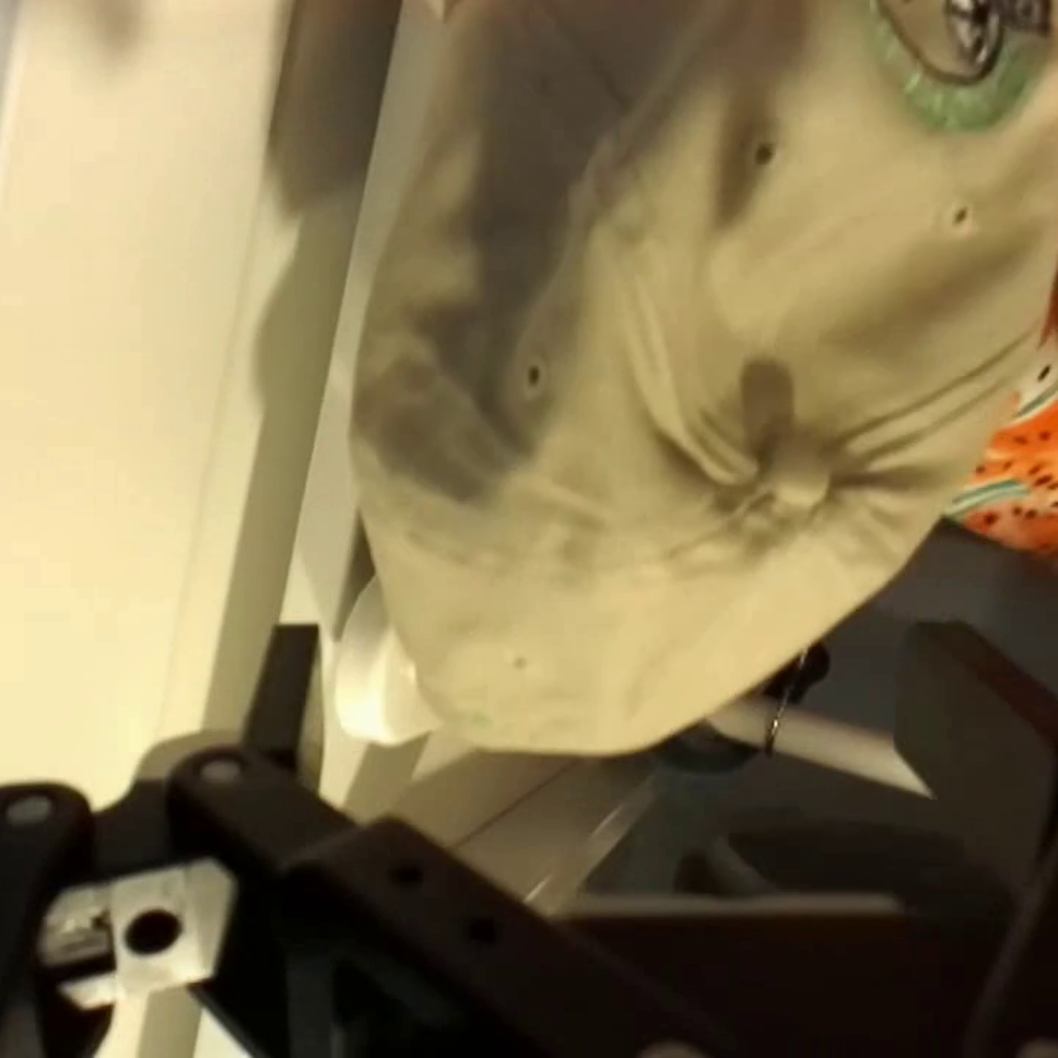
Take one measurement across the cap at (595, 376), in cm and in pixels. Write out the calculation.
Actual span: about 13.7 cm
Endpoints: (356, 376), (1013, 376)
Apparent span = 1013 - 356 = 657 px
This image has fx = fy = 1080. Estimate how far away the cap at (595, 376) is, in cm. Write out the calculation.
Depth = focal length * actual span / apparent span = 1080 * 13.7 / 657 = 22.5 cm
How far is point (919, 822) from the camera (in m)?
0.617
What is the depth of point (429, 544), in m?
0.228
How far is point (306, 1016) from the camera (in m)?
0.099
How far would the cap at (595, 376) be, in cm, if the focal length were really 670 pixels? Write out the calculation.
Depth = focal length * actual span / apparent span = 670 * 13.7 / 657 = 14.0 cm
